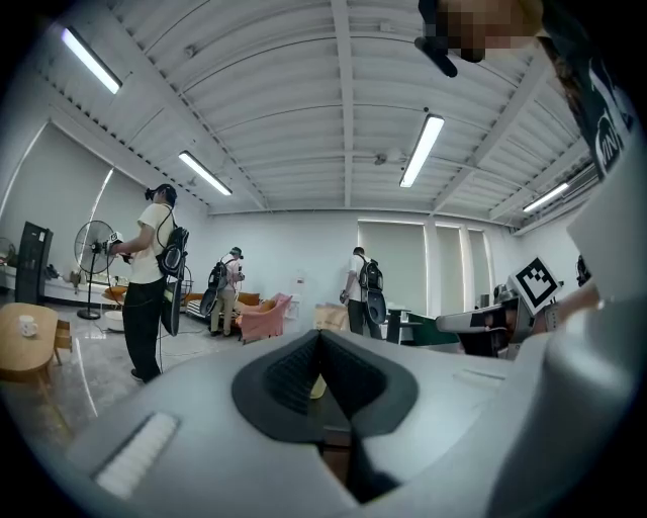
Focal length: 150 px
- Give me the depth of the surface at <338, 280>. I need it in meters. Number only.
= 3.020
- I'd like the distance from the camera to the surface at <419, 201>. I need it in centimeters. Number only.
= 289.2
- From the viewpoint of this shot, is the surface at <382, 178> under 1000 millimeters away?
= no
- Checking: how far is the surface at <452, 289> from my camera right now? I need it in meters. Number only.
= 2.708
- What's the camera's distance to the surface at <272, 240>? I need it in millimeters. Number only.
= 3382
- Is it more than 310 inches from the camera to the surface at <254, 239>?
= no
